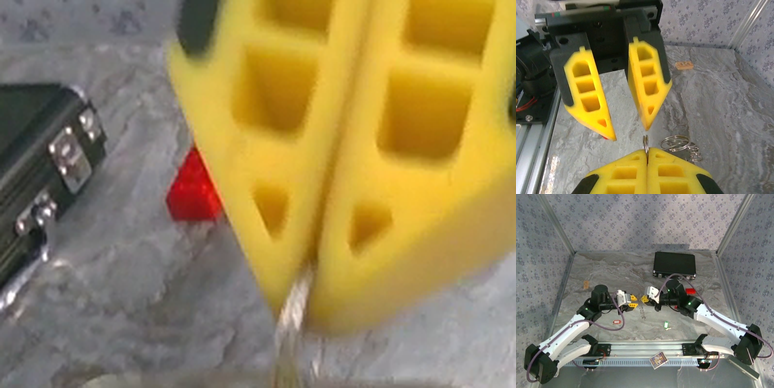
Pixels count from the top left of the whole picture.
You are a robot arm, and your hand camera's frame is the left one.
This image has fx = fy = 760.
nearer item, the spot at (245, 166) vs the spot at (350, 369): spot at (245, 166)
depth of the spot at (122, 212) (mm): 542
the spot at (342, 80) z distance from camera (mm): 94
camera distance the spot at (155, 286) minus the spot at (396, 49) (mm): 384
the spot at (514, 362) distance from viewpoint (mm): 369
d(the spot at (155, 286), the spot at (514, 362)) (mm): 221
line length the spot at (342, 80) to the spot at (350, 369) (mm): 318
